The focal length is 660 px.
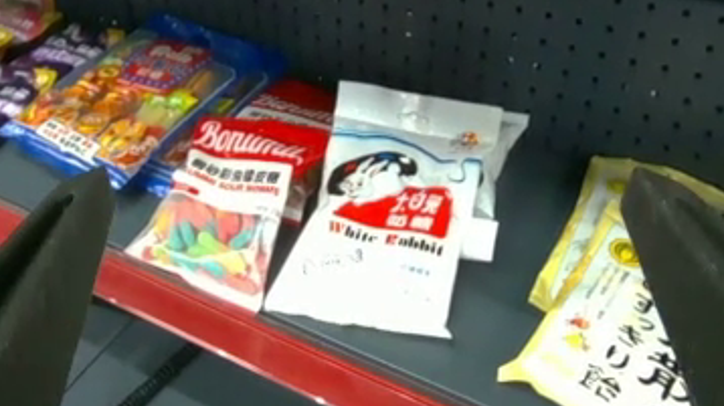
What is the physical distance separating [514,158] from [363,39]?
0.618 feet

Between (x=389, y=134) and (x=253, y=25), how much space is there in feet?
0.78

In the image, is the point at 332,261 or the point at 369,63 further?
the point at 369,63

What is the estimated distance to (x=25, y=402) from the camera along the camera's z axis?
0.09m

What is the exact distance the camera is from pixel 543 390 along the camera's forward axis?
433mm

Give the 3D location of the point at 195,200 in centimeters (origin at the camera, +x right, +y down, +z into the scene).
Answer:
(-13.9, -0.1, 54.4)

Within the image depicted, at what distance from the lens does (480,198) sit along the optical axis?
549mm

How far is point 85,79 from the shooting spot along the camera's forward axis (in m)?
0.66

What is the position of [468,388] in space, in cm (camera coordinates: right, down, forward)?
(7.0, 12.5, 44.7)

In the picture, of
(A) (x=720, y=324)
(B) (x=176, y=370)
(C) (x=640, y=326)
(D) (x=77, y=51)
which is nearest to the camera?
(A) (x=720, y=324)

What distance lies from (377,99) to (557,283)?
0.21m

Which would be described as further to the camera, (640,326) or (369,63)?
(369,63)

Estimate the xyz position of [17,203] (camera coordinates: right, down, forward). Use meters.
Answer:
(-0.309, 0.000, 0.571)

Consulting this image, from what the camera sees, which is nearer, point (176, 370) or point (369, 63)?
point (369, 63)

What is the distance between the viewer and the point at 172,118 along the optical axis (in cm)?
61.7

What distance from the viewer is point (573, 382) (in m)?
0.43

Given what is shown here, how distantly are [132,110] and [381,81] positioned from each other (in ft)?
0.82

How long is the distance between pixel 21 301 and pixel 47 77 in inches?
26.63

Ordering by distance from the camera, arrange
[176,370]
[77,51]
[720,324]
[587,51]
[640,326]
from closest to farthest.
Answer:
[720,324]
[640,326]
[587,51]
[77,51]
[176,370]

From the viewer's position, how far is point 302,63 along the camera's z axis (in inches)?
28.03

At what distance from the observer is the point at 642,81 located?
568mm

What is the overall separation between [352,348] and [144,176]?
0.836 feet

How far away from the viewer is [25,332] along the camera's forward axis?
8.6 cm
